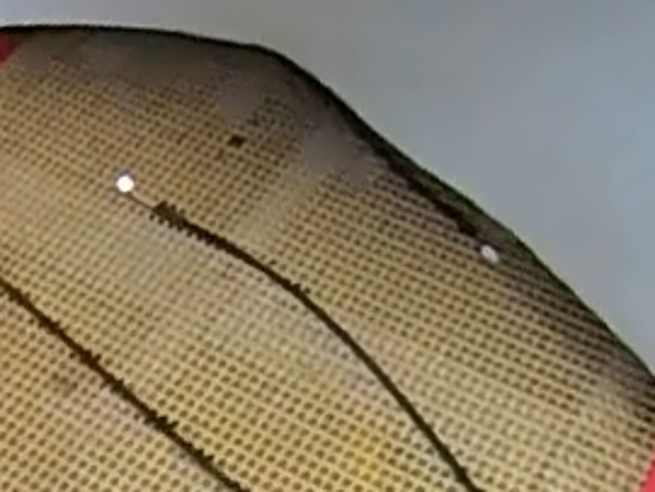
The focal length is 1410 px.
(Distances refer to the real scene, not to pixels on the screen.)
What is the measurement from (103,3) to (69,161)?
0.247ft

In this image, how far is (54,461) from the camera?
536 mm

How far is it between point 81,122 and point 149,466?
0.596 ft

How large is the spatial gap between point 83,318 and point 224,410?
7.6 centimetres

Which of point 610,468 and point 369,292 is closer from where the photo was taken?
point 610,468

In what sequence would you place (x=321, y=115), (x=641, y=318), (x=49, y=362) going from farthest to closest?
(x=321, y=115)
(x=49, y=362)
(x=641, y=318)

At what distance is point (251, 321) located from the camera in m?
0.573

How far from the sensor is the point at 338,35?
537 mm

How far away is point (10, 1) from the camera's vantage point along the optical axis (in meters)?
0.611

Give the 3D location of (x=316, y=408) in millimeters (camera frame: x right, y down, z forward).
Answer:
(-4, 62, 544)

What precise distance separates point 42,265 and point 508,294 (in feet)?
0.640

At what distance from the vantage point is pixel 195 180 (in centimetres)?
61.8

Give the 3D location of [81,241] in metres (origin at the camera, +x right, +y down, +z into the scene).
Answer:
(-0.105, -0.002, 0.599)

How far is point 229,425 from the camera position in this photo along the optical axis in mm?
544

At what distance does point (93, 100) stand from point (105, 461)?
186 millimetres

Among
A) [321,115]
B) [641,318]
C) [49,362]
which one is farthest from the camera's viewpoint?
[321,115]

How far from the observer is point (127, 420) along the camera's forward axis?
1.794ft

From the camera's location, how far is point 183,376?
0.559 meters

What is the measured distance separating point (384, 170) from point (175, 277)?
0.344 feet

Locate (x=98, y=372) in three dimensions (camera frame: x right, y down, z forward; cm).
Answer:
(-9.2, 5.0, 56.3)

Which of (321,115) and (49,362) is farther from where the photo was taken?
(321,115)

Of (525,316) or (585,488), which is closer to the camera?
(585,488)

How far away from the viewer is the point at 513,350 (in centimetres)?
56.3
